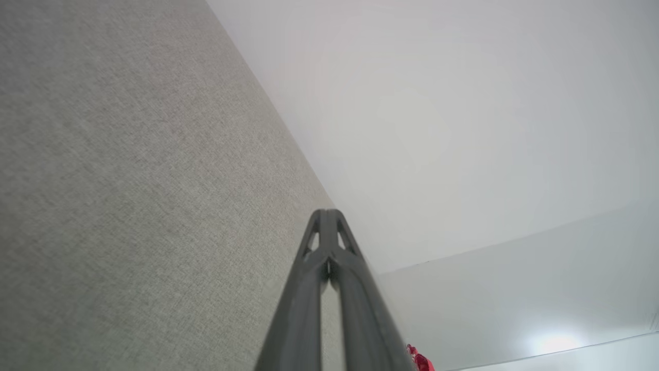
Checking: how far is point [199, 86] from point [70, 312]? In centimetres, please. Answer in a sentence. Taking depth into account, point [199, 86] and point [70, 312] are 21.0 centimetres apart.
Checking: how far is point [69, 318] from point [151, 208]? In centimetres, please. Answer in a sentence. Taking depth into account, point [69, 318] and point [151, 208] are 6.9 centimetres apart.
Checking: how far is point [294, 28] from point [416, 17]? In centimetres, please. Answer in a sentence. Taking depth into account, point [294, 28] and point [416, 17] are 22.7 centimetres apart.
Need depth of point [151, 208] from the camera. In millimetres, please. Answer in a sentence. Seen from the camera, point [151, 208] lies at a depth of 162 millimetres.
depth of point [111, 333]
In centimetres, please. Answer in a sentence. The depth of point [111, 333] is 12.4 centimetres.
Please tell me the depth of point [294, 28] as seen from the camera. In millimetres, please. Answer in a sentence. Point [294, 28] sits 491 millimetres from the camera.
